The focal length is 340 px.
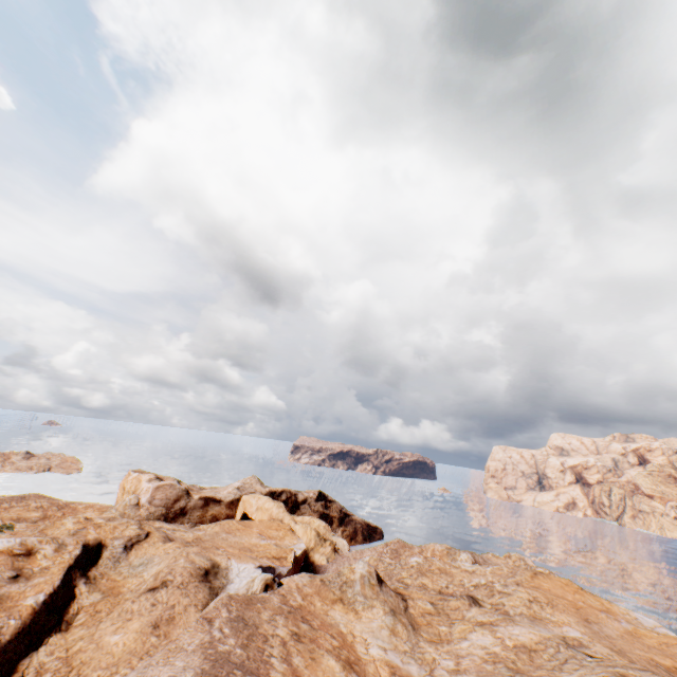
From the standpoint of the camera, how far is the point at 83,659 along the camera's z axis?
58.6ft

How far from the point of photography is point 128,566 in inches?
1098

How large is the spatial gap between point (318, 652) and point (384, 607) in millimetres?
7346

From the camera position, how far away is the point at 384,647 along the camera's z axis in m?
20.0

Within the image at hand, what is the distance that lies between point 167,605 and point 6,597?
9214mm

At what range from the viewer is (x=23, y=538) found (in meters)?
25.2

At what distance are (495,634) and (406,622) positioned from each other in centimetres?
570

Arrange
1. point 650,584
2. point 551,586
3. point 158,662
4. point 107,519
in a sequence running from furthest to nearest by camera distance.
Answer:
point 650,584, point 107,519, point 551,586, point 158,662

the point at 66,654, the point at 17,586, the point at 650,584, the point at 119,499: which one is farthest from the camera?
the point at 650,584

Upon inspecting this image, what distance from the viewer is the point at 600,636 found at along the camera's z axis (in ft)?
76.7

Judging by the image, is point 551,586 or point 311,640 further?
point 551,586

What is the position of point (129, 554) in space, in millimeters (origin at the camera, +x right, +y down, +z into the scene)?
(-17918, 18553, 29031)

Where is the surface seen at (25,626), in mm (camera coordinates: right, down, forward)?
(-17170, 15834, 18594)

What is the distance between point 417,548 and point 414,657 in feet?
98.1

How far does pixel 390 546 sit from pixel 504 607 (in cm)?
2230

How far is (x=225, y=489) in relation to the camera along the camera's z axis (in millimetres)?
62688

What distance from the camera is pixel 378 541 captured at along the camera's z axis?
2965 inches

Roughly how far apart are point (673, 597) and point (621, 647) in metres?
71.1

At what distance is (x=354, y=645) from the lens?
19922 millimetres

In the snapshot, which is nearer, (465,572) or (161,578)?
(161,578)

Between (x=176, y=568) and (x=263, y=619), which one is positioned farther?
(x=176, y=568)

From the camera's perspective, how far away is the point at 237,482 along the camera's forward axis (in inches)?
2618

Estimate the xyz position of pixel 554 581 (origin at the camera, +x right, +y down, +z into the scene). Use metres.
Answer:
(19.55, 21.94, 30.59)
